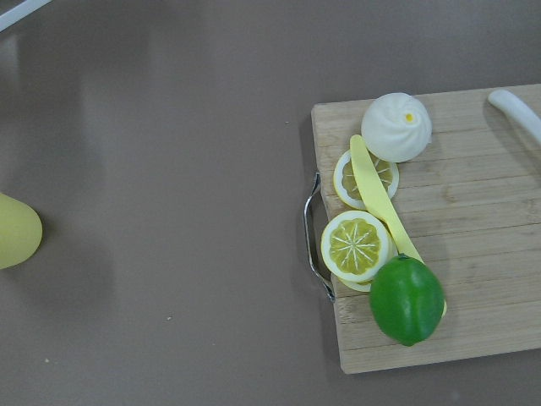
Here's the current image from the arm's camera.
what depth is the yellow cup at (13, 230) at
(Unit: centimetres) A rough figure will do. Roughly 31 cm from the viewpoint.
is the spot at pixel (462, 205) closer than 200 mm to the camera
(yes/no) No
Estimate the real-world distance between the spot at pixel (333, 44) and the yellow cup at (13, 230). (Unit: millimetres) I get 329 mm.
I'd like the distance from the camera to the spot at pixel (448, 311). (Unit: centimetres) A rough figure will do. The camera is 35 cm from the spot at pixel (448, 311).
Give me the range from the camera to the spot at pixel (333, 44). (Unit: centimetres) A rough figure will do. Its depth is about 38 cm.
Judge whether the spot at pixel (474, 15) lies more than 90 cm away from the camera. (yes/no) No
